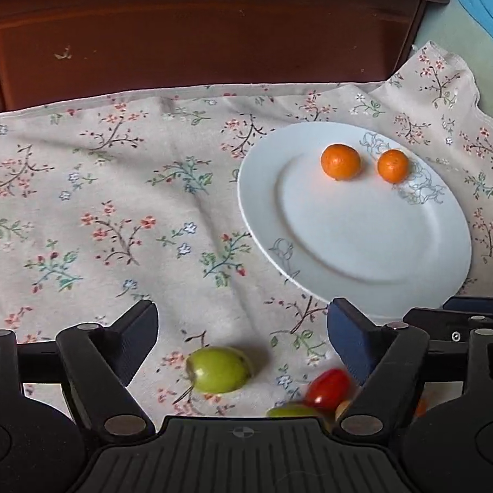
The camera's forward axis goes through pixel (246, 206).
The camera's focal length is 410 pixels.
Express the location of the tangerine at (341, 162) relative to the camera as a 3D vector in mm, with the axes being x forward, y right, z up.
325, 79, 39
